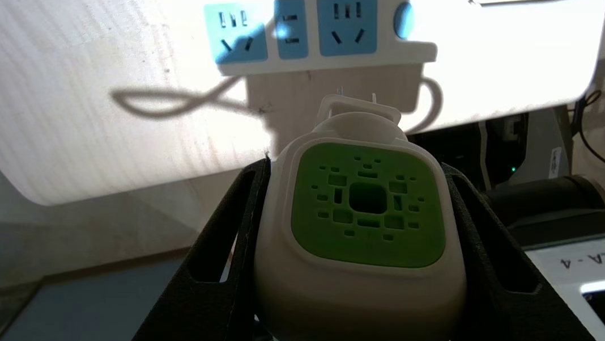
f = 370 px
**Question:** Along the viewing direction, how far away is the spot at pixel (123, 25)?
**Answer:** 0.250m

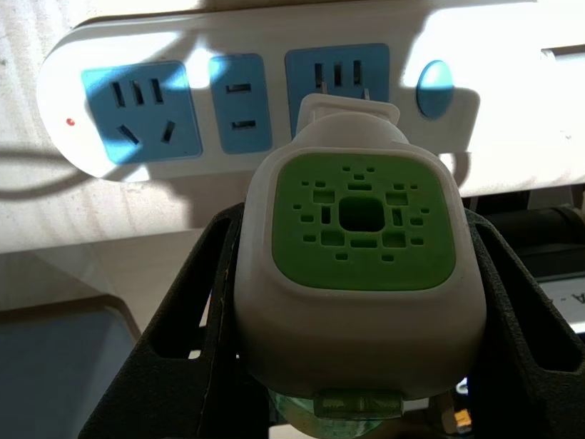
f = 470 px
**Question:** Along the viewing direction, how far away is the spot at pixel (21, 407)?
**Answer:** 1.120m

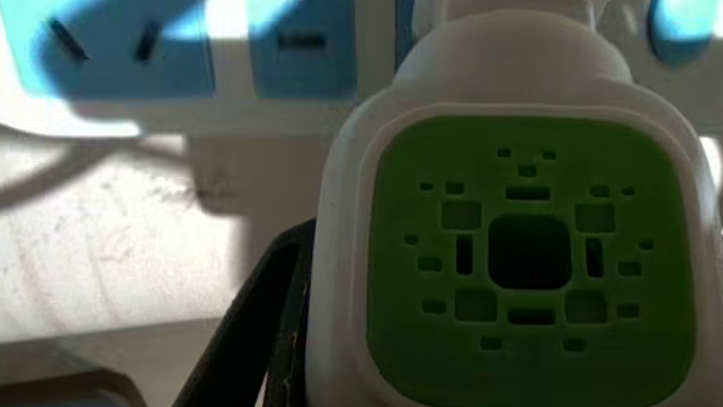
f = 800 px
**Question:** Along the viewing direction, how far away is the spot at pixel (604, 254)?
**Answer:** 0.092m

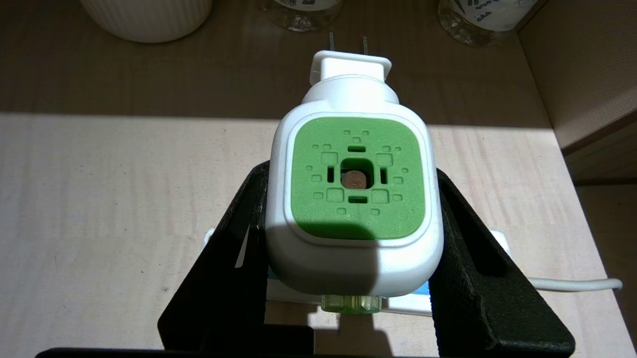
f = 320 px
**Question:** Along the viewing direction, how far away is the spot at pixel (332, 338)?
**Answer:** 0.181m

